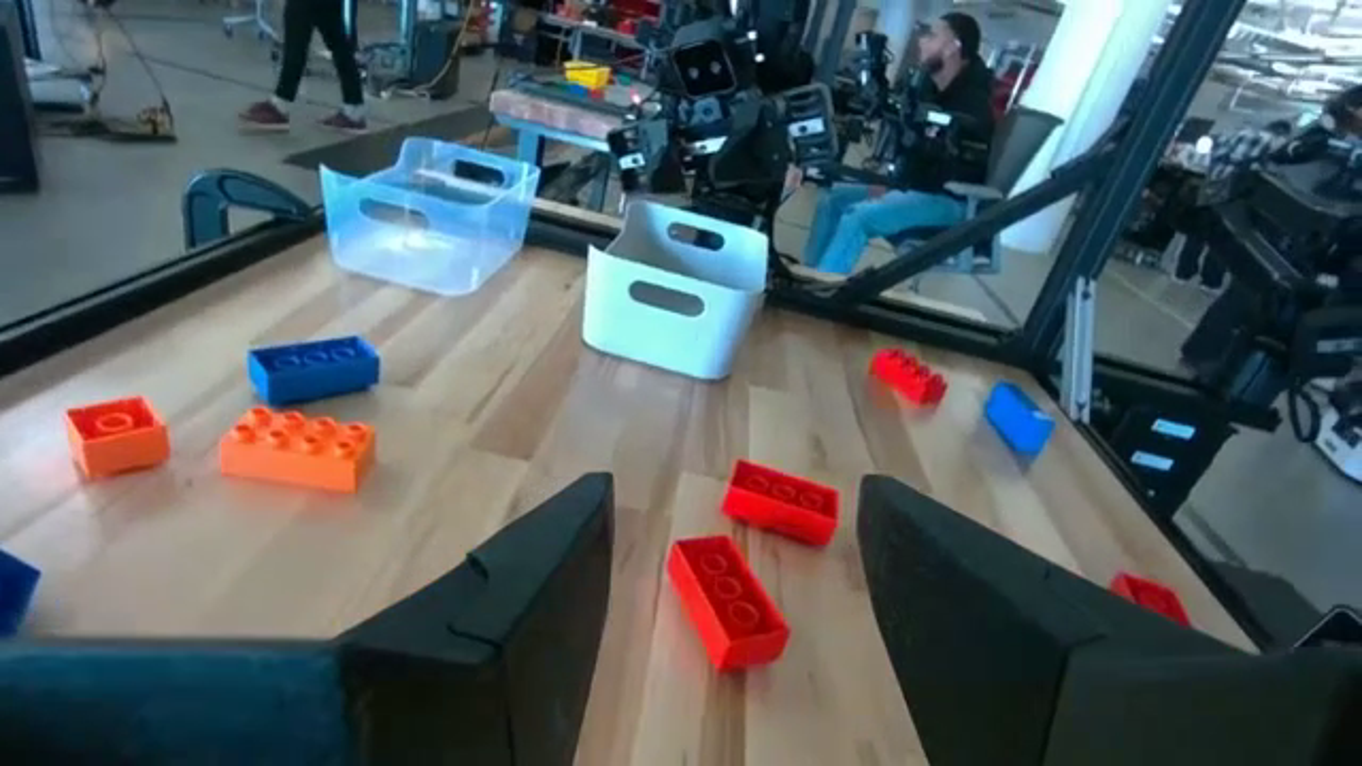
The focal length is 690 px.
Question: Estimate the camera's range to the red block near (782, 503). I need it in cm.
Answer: 38.9

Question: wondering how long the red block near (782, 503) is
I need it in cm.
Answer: 6.3

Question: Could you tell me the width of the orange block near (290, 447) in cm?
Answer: 3.6

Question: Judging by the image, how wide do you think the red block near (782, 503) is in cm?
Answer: 3.4

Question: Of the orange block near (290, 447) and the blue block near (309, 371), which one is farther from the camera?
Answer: blue block

